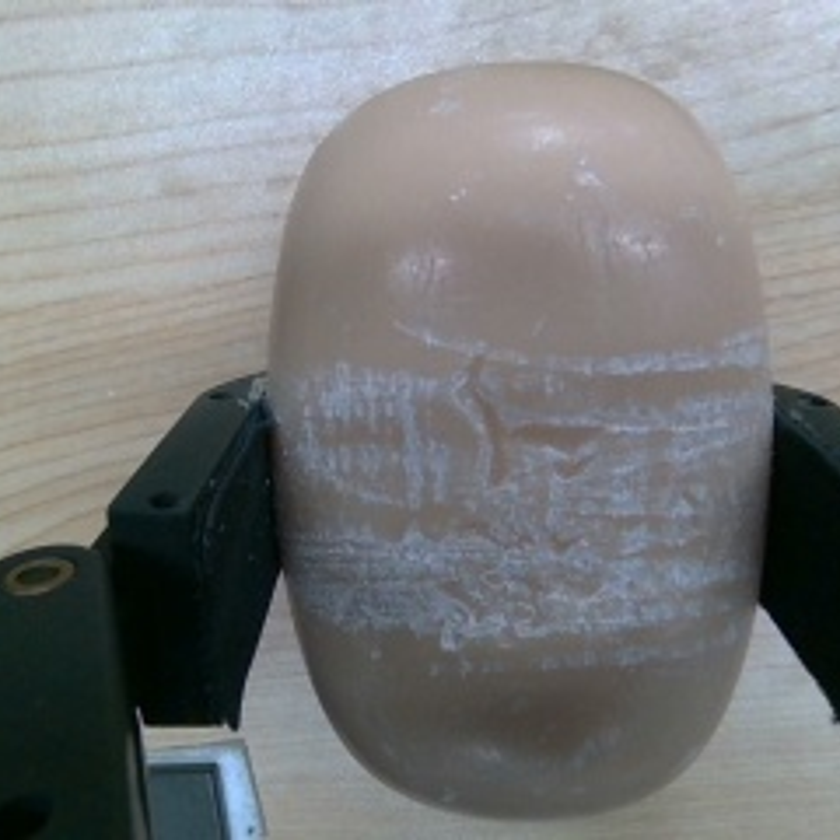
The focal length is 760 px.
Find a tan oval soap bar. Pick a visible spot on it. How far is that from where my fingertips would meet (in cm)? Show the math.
Where the fingertips would meet: at (498, 434), depth ≈ 11.2 cm
Tan oval soap bar: at (519, 376), depth ≈ 7.0 cm
Ahead = object depth - fingertip depth = 7.0 - 11.2 = -4.2 cm
Right of the fingertips ≈ -0.2 cm
Down from the fingertips ≈ -0.6 cm
Distance = sqrt(ahead^2 + right^2 + down^2) = sqrt((-4.2)^2 + (-0.2)^2 + (-0.6)^2) = 4.2 cm
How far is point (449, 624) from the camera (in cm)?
7.5
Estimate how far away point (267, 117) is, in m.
0.117
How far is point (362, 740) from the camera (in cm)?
8.0
